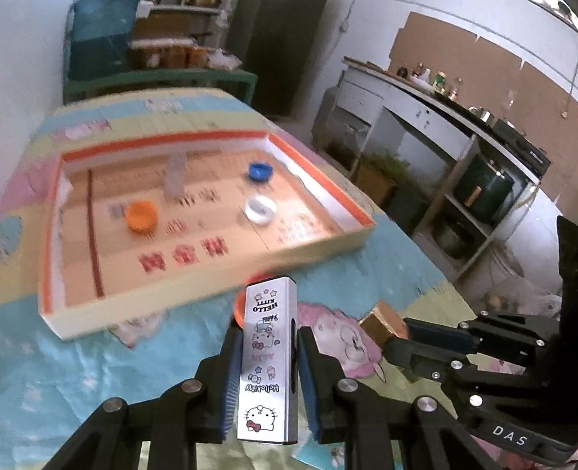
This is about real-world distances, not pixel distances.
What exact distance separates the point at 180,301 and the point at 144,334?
3.5cm

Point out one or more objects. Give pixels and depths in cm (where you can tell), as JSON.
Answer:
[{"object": "shallow orange-rimmed cardboard tray", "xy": [205, 263]}, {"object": "white cartoon-printed rectangular case", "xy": [269, 354], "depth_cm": 10.5}, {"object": "orange-red round cap", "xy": [240, 306]}]

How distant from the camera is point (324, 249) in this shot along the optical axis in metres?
0.235

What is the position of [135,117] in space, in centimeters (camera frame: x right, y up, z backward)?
(-28.5, 23.7, -40.8)

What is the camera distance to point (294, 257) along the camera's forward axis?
0.214m

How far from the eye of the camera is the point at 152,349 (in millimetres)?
139

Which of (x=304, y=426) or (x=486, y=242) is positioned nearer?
(x=304, y=426)

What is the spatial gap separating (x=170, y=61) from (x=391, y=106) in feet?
3.470

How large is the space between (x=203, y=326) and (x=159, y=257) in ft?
0.230

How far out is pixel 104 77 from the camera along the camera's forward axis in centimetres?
66.0

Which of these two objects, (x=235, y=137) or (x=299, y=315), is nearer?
(x=299, y=315)

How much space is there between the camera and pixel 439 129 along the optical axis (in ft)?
3.313

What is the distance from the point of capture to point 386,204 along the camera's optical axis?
1.394m

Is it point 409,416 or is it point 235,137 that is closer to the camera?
point 409,416

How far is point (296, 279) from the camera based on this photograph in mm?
220

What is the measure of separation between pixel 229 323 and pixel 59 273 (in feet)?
0.471

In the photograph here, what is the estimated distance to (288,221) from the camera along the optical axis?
0.909 feet

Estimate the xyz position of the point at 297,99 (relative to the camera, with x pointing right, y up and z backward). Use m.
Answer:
(0.100, 1.328, -2.334)
